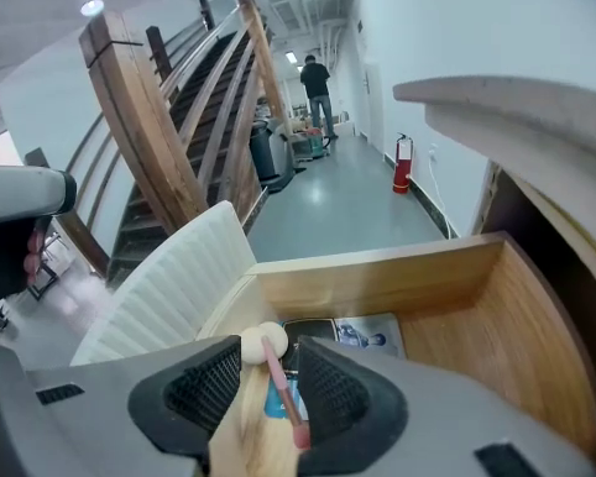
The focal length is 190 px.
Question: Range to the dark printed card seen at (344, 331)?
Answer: 20 centimeters.

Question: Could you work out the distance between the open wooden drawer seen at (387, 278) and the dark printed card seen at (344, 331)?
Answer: 8 centimeters.

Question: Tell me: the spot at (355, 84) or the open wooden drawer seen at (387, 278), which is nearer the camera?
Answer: The open wooden drawer seen at (387, 278).

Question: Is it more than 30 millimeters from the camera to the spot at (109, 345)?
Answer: Yes.

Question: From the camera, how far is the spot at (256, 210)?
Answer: 165 centimeters.

